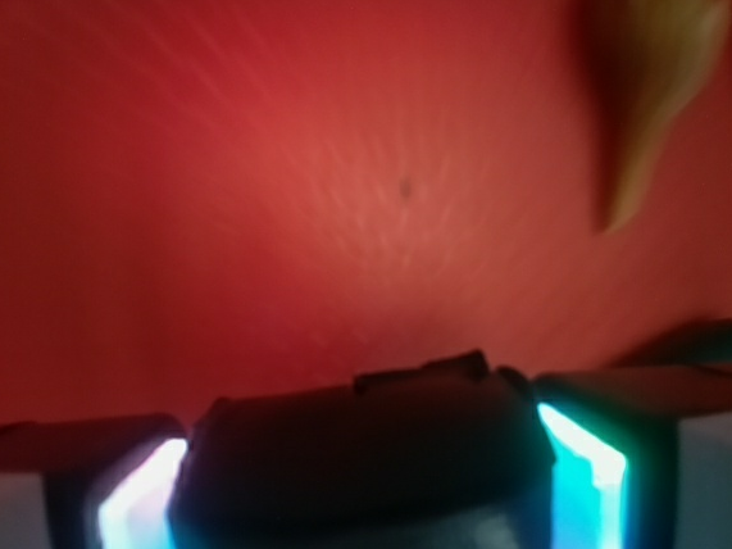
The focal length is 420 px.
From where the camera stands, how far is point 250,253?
10.0 cm

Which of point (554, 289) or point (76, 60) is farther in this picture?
point (554, 289)

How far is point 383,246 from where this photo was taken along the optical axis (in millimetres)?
105

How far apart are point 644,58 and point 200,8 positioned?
10.6cm

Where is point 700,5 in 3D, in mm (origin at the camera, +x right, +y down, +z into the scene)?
(80, -65, 93)

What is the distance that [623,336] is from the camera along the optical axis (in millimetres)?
120

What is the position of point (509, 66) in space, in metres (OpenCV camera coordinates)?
(0.034, -0.050, 0.100)

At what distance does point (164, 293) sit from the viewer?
99mm

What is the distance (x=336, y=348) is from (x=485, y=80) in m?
0.074

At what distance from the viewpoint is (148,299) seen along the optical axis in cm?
9.8

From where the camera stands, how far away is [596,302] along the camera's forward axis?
0.380 feet

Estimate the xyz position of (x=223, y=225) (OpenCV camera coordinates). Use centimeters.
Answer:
(-3.3, -1.2, 9.8)

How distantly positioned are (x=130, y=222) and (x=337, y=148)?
0.050 metres

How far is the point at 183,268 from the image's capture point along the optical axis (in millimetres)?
98

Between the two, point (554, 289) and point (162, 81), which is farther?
point (554, 289)

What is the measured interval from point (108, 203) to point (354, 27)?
68 millimetres

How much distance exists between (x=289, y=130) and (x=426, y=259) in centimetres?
4.5

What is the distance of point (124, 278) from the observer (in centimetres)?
9.6

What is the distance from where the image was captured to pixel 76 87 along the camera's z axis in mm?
87
